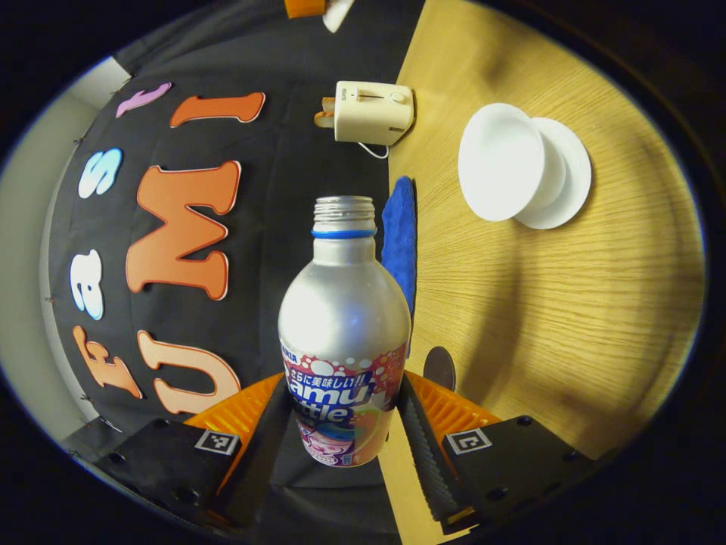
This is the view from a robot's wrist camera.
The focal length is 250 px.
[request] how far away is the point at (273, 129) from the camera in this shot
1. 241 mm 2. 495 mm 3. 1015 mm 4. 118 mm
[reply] 2
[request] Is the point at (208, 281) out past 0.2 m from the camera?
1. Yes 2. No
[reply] 1
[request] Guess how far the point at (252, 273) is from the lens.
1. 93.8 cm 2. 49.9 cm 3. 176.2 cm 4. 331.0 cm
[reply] 2
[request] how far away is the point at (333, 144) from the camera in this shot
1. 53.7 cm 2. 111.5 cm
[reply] 1
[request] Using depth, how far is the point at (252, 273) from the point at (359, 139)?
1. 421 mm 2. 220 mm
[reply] 1
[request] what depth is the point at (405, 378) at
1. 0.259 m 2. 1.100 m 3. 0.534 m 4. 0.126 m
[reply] 4
